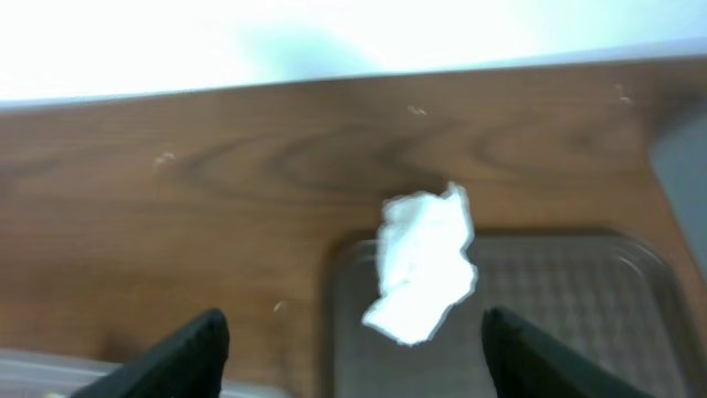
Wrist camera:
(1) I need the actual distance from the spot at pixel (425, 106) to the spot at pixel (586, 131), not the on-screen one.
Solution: 16.7 centimetres
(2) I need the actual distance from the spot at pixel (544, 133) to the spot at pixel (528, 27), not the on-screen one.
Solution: 10.5 centimetres
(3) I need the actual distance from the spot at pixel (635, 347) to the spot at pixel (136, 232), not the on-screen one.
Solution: 43.9 centimetres
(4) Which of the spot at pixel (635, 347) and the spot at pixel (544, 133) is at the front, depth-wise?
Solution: the spot at pixel (635, 347)
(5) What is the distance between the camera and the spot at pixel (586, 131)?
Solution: 36.8 centimetres
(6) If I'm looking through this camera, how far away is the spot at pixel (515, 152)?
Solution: 35.8 centimetres
